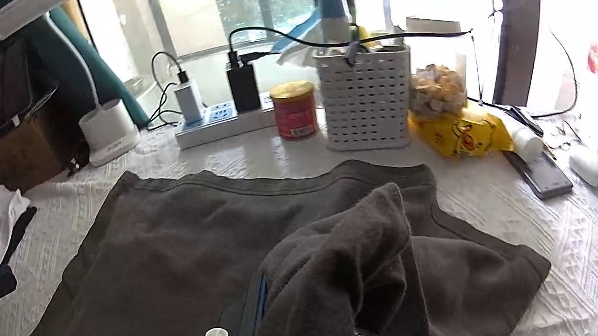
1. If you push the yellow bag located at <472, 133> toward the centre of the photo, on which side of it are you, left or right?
right
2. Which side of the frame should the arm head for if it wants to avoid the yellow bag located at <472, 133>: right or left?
left
